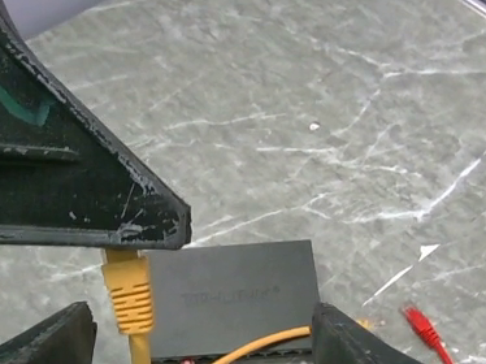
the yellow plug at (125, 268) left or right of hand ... Left.
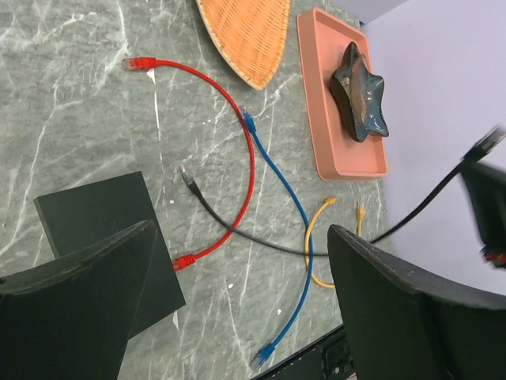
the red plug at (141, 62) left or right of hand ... Left.
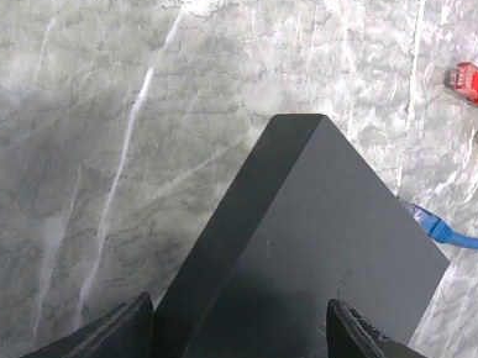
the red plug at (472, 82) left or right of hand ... Right.
